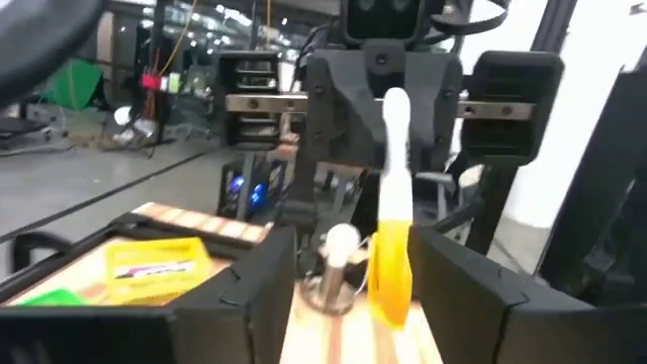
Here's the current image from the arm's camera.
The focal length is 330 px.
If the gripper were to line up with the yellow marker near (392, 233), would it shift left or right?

right

